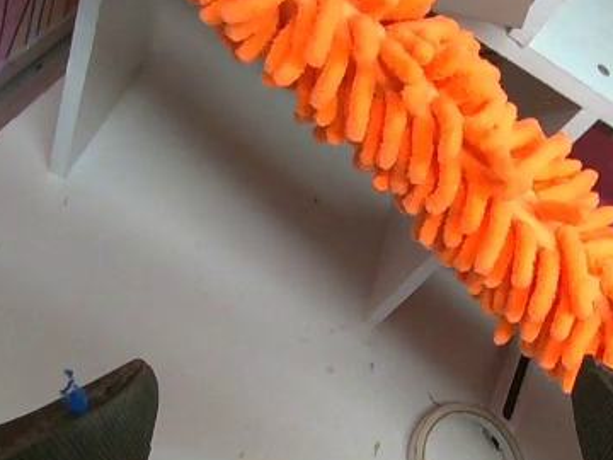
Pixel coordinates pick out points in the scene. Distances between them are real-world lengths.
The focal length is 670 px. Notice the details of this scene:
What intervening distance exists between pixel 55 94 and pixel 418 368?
0.337 m

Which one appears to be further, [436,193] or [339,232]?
[339,232]

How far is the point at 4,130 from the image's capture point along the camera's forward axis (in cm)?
48.2

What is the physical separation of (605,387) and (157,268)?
380 mm

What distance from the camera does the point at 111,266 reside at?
0.453 meters

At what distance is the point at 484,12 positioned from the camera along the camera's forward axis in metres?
0.300

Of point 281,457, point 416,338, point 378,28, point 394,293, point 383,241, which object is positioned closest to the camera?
point 378,28

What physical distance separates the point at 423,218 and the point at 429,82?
0.049 m

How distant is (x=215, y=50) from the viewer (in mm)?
620

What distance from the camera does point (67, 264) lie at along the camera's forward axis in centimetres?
44.1

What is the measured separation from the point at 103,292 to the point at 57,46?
11.18 inches

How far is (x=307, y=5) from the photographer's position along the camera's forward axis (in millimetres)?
220

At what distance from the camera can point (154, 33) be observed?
55.4 cm

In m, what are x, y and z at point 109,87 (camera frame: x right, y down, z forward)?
(-0.133, -0.096, 0.484)

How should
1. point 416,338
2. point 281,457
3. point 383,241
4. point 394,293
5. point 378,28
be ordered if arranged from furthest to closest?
point 383,241 > point 416,338 > point 394,293 > point 281,457 > point 378,28

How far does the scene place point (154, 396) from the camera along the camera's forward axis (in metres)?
0.152

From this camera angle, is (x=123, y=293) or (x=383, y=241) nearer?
(x=123, y=293)

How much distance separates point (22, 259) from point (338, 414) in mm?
225

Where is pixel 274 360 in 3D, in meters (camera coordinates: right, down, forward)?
(-0.021, 0.090, 0.460)

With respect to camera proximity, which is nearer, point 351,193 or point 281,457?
point 281,457

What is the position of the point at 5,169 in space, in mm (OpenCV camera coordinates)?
(-196, -39, 465)

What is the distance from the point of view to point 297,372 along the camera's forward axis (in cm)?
46.1

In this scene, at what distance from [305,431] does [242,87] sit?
0.313 meters
